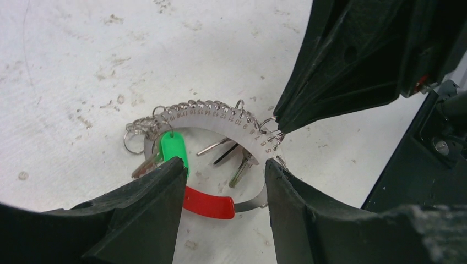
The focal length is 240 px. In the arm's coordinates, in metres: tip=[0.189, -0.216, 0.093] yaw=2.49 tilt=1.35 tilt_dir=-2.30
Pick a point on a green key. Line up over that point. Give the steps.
Green key: at (172, 148)
Going straight down, the gripper lands at: (196, 190)
Error right in the picture ≈ -0.028 m
Error up in the picture ≈ 0.029 m
Picture right, in the arm's axes = (cos(yaw), sin(yaw)) = (cos(2.49), sin(2.49)) = (-0.795, 0.606)
Picture up, in the arm's axes = (-sin(yaw), cos(yaw)) = (-0.606, -0.795)
Move = error right × picture right + error up × picture up = -0.028 × (-0.795, 0.606) + 0.029 × (-0.606, -0.795) = (0.005, -0.040) m
Target = tip + move = (0.189, -0.216) + (0.005, -0.040) = (0.194, -0.256) m
Distance to move = √(0.005² + (-0.040)²) = 0.040 m
Lined up to begin with (within 0.02 m)? 0.040 ≥ 0.02, so no
